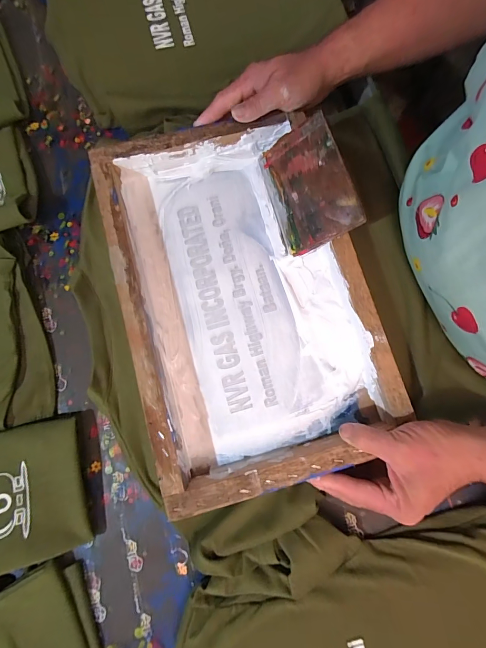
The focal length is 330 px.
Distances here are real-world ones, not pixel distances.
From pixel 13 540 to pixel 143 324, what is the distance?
26.3cm

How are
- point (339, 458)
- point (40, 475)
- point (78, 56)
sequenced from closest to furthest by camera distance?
1. point (339, 458)
2. point (40, 475)
3. point (78, 56)

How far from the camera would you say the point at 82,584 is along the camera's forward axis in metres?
0.39

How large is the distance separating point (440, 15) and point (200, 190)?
0.32m

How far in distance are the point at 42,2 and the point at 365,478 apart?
0.81 metres

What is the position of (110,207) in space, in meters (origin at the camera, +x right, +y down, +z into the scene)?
(-0.156, -0.140, 0.385)

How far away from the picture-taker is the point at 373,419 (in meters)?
0.39

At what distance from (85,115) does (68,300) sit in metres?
0.28

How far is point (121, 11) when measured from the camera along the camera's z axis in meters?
0.47

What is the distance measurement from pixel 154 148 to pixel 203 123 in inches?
2.76

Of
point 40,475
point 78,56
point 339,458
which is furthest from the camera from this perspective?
point 78,56

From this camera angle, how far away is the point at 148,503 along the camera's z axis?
0.40 metres

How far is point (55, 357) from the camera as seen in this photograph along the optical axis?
1.412 feet

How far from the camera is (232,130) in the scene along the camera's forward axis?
0.40 meters

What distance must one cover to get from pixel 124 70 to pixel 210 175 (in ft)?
0.71

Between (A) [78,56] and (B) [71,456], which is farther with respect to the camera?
(A) [78,56]

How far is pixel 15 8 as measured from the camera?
49.6cm

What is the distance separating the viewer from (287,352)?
0.40m

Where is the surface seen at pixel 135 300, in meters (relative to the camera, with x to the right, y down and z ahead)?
(-0.121, -0.028, 0.372)

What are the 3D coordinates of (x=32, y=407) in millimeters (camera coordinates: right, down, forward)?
(-253, 99, 409)

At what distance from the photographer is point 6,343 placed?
1.335 ft

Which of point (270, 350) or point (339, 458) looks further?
point (270, 350)
